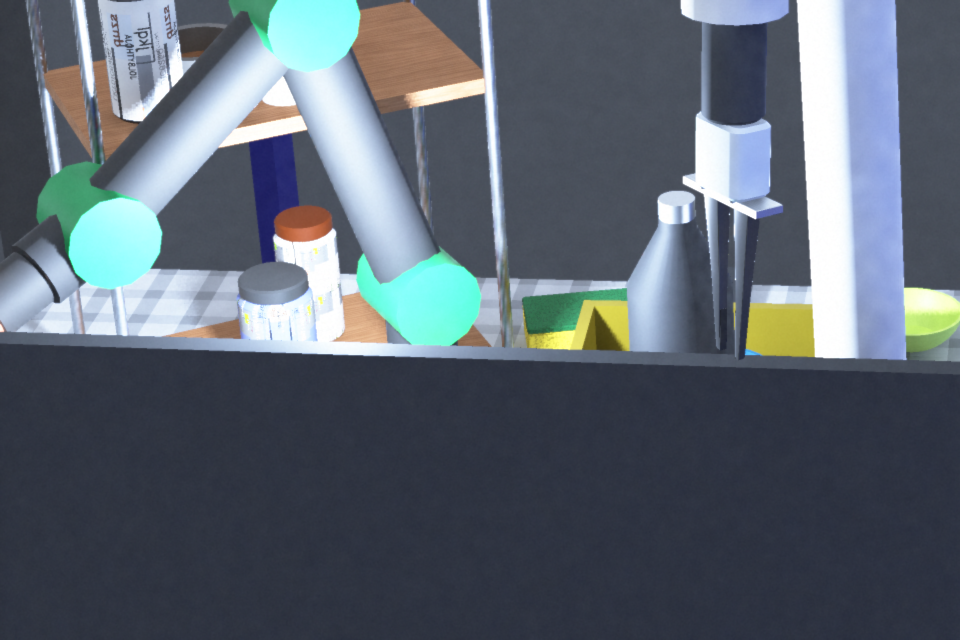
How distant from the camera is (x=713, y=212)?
6.567 feet

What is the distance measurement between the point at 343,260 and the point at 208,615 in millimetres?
2744

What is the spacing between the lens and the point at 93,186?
2.457m

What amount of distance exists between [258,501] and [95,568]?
0.525ft

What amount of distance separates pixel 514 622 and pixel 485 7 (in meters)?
0.595

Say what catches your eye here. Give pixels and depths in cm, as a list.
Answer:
- jar [318, 258]: 277.7 cm

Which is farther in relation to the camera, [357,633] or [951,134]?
[951,134]

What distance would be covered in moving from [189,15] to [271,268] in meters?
3.546

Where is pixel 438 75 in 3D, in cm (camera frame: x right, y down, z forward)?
(-3.8, -22.2, 263.6)

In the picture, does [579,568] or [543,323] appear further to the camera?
[543,323]

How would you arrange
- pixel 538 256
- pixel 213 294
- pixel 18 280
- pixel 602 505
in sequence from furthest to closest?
pixel 538 256
pixel 213 294
pixel 18 280
pixel 602 505

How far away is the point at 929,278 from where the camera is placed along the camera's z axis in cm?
486.3

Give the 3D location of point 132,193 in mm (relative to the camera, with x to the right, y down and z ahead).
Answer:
(-293, -107, 2445)

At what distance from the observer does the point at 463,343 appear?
280.9 centimetres

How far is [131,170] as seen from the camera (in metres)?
2.441

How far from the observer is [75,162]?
18.144 feet

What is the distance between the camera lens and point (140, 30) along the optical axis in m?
2.536

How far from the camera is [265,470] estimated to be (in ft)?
7.462
